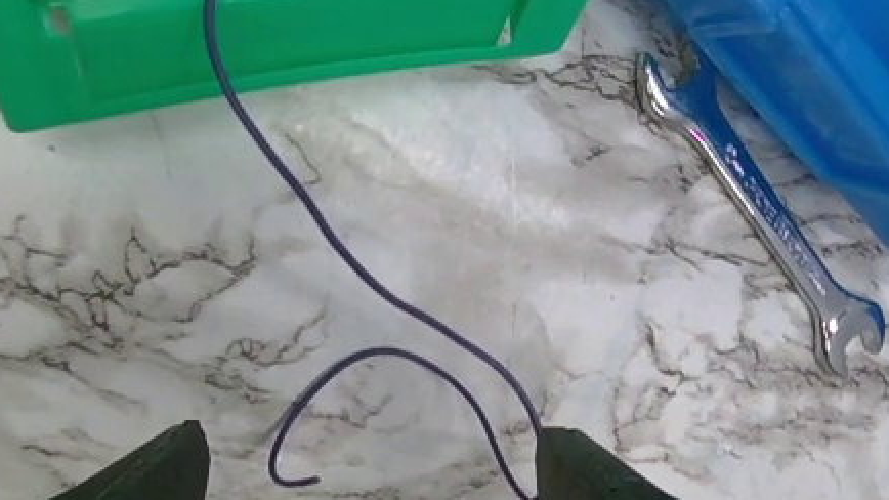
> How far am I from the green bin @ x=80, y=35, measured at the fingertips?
about 3.5 inches
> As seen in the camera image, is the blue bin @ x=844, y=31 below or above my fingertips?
above
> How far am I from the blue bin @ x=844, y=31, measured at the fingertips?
about 5.8 inches
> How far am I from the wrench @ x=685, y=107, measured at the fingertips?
about 6.0 inches
